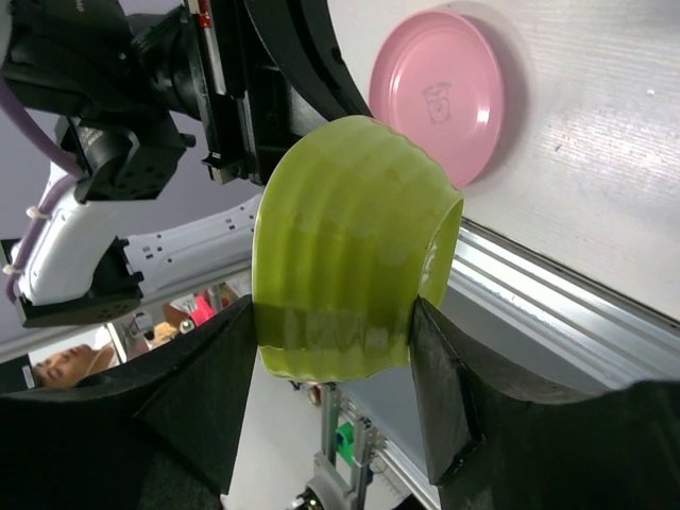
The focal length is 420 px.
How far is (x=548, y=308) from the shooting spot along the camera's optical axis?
0.46 meters

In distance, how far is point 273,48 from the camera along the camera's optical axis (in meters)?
0.18

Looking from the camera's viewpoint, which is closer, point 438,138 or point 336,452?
point 438,138

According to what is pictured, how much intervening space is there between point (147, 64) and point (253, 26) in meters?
0.09

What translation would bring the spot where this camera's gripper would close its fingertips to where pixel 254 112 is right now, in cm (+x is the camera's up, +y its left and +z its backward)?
(8.8, 4.1, -5.6)

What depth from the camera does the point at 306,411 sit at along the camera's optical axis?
9.431 feet

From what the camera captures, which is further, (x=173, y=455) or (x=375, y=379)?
(x=375, y=379)

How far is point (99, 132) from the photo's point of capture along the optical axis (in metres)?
0.27

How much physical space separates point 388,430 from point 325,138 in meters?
0.78

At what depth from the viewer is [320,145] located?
13.6cm

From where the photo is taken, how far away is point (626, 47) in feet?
1.09

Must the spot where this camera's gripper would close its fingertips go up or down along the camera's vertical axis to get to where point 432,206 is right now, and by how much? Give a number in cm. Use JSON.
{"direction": "up", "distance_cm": 3.4}

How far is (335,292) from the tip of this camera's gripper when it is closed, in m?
0.02

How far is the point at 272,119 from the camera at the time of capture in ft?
0.70

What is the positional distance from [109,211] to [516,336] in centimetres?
44.9

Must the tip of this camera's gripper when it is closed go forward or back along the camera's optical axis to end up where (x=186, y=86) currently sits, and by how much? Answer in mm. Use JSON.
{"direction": "forward", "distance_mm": 75}

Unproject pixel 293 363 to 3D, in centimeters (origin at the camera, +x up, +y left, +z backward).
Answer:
(-3.8, 1.8, -14.2)

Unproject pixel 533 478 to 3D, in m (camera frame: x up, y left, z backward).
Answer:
(-0.030, -0.024, -0.054)

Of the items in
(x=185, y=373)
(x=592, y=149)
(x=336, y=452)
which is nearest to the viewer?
(x=185, y=373)

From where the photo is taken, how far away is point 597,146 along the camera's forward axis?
0.37m

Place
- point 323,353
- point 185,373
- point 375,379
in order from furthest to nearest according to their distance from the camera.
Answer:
point 375,379 > point 323,353 > point 185,373

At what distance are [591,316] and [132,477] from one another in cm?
45.3

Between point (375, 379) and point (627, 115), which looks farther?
point (375, 379)

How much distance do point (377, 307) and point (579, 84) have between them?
347 mm

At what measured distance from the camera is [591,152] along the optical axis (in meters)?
0.38

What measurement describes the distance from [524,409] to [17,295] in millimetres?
498

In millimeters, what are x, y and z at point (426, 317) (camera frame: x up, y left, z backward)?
(-18, -22, -119)
